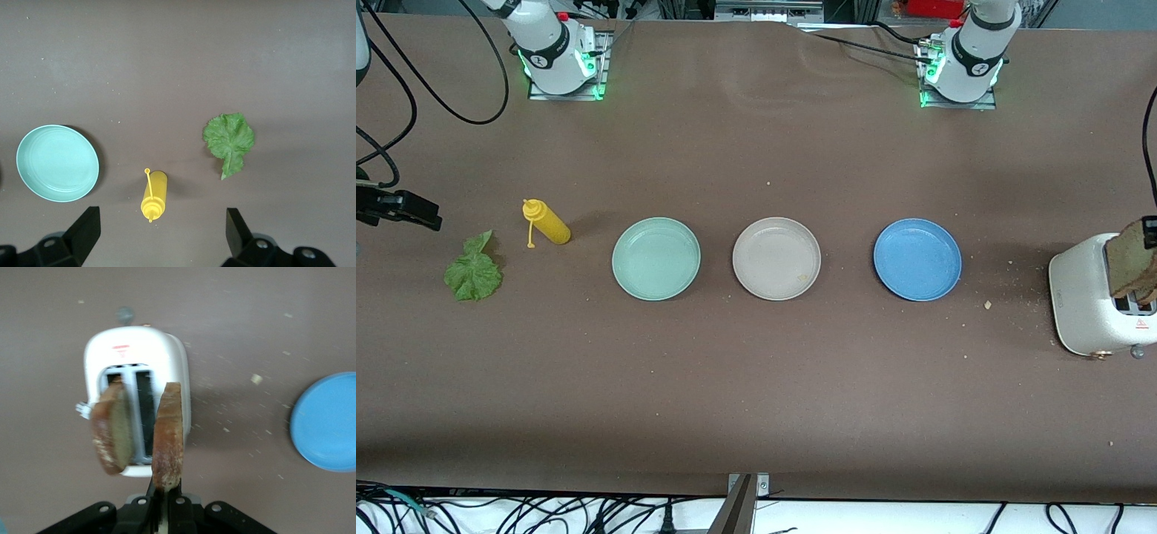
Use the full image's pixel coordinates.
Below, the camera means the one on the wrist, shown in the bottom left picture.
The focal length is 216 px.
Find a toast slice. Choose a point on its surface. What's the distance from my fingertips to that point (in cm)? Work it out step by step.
Where the fingertips would meet: pixel (166, 484), depth: about 16.4 cm
Toast slice: pixel (168, 434), depth: about 13.9 cm
Forward = object depth - fingertip depth = 13.9 - 16.4 = -2.5 cm
Right of the fingertips: about 0.3 cm
Down from the fingertips: about -4.2 cm
Distance = sqrt(forward^2 + right^2 + down^2) = sqrt((-2.5)^2 + 0.3^2 + (-4.2)^2) = 4.9 cm
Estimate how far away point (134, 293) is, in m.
0.42
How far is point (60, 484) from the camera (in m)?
0.53
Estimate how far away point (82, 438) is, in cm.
50.0
